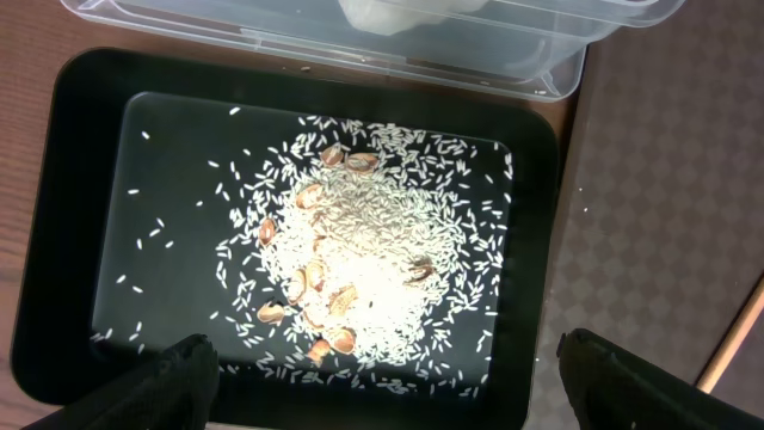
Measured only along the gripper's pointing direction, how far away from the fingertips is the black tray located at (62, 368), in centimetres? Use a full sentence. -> Counting only the direction the gripper points, the black tray located at (62, 368) is ahead of the jaw tips by 8.4 cm.
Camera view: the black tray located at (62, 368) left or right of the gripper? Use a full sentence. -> The black tray located at (62, 368) is positioned to the gripper's left.
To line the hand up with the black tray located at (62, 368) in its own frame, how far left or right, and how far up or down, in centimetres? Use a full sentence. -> The alignment correction needed for the black tray located at (62, 368) in the end effector's frame is 18.0 cm left and 9.9 cm down.
